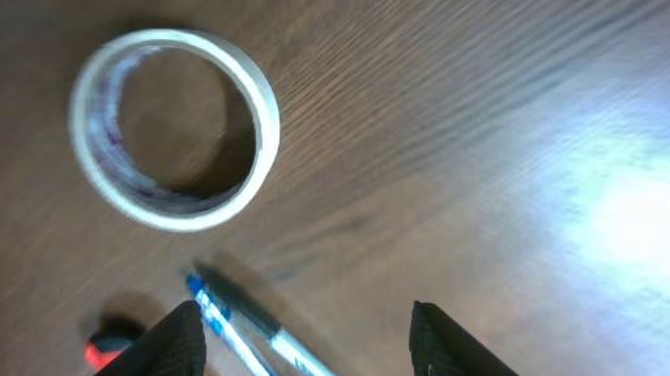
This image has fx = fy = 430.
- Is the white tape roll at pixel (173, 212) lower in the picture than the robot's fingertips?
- No.
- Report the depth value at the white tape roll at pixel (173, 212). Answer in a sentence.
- Its depth is about 20.5 cm.
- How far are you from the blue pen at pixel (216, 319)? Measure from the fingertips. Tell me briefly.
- 16.0 cm away.
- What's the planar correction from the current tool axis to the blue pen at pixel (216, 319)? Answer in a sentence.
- The gripper should go 5.3 cm left and 10.5 cm down.
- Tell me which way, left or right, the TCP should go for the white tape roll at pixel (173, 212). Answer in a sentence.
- The answer is left.
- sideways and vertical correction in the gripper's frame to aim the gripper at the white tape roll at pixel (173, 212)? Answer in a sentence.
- Go 6.7 cm left and 3.4 cm down.
